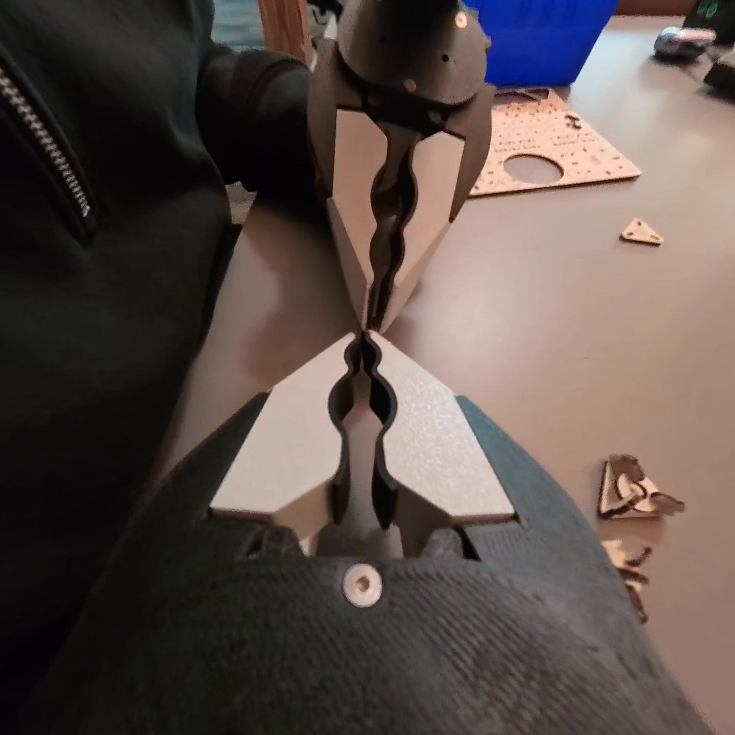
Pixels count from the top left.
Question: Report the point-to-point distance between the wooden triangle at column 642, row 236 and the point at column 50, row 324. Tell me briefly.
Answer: Looks like 369mm.

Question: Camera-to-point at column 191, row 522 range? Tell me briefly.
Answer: Looks like 62mm.

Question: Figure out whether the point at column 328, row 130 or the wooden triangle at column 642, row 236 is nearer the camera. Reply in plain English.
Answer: The point at column 328, row 130, by the look of it.

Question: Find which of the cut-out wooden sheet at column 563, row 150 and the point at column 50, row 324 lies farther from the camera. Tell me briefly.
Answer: Farther: the cut-out wooden sheet at column 563, row 150

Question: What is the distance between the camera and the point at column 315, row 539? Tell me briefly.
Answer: 147mm.

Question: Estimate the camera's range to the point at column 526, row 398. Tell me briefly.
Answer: Approximately 186mm.

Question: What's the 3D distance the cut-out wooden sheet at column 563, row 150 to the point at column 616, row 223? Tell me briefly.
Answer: Looks like 105mm.

